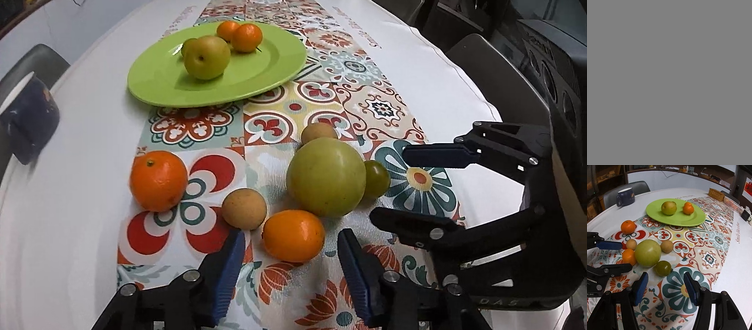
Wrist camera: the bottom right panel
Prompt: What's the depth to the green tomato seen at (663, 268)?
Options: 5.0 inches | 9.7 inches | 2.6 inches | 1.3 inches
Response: 5.0 inches

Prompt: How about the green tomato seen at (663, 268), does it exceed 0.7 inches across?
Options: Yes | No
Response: Yes

